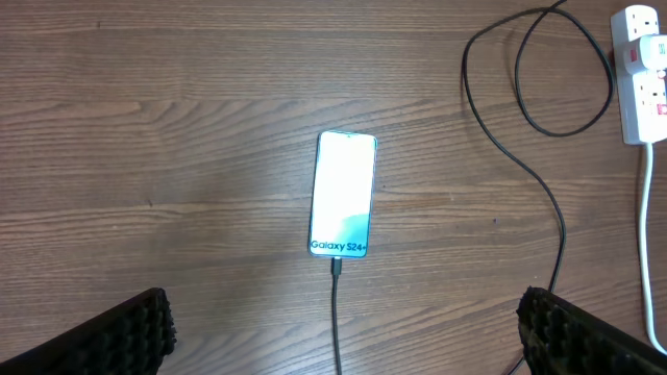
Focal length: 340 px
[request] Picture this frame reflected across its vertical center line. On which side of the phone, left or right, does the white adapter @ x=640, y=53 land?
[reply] Left.
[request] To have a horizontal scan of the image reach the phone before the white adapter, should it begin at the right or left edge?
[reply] Left.
